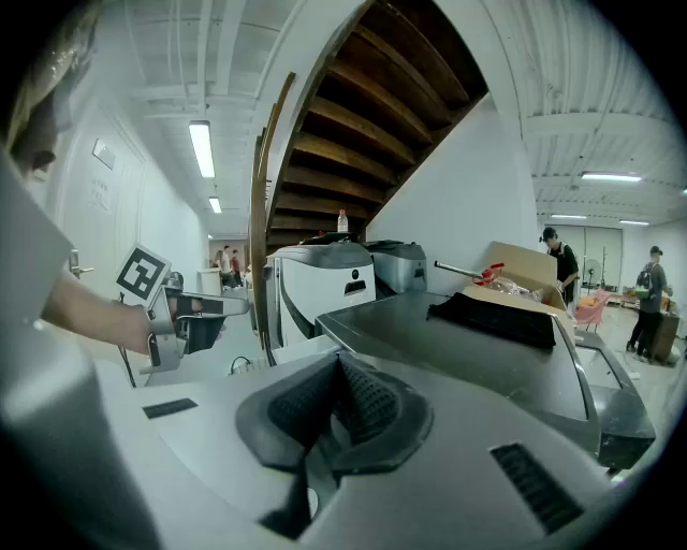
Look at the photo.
pixel (405, 256) depth (from camera) = 47.0 inches.
camera-nearest of pixel (477, 160) and pixel (253, 175) = Pixel (477, 160).
point-to-point distance pixel (477, 160)–pixel (405, 256) = 43.7 inches.
depth reading for pixel (204, 338) = 7.8 inches.
straight-line distance pixel (344, 152) to pixel (380, 145) = 12.1 inches.
pixel (380, 145) depth from viewpoint = 44.0 inches.
distance from camera to pixel (404, 152) = 49.3 inches.
pixel (404, 152) distance from pixel (204, 338) = 70.7 inches.
